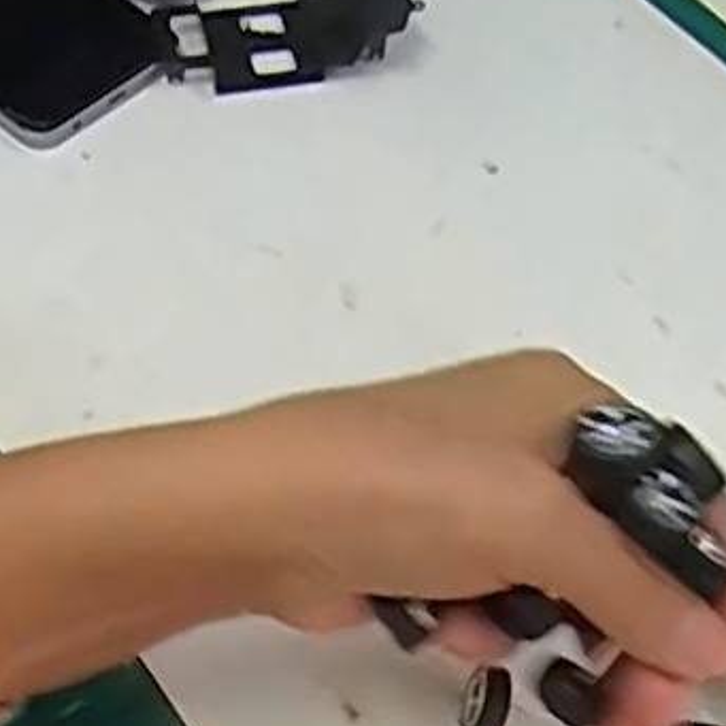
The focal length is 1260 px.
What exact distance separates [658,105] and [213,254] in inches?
7.24

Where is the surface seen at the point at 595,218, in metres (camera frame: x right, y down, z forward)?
(0.082, -0.051, 0.454)

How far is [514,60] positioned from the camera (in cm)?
49.9

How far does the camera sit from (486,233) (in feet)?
1.460

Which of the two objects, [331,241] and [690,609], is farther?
[331,241]

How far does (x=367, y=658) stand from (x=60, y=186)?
205 millimetres

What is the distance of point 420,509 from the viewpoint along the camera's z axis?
0.831 feet

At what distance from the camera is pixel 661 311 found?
43.3cm

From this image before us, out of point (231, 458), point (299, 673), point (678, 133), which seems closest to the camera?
point (231, 458)

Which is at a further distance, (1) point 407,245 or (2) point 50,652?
(1) point 407,245

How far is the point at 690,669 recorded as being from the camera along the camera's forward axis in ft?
0.887

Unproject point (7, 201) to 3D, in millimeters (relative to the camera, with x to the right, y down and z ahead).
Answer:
(-120, -55, 430)

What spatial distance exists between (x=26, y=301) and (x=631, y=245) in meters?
0.208

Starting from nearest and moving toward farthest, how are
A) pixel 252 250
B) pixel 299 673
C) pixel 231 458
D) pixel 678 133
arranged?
pixel 231 458 → pixel 299 673 → pixel 252 250 → pixel 678 133

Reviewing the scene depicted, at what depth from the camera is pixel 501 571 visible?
0.262 m

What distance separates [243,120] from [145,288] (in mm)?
91

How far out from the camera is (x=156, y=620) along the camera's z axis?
0.277m

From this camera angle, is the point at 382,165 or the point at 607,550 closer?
the point at 607,550

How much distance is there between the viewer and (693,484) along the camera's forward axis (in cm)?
27.6

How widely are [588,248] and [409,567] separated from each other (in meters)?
0.213

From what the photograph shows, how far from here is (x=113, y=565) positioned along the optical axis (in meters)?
0.259

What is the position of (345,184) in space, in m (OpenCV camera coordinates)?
(-0.006, -0.063, 0.455)

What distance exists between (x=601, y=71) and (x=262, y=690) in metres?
0.285
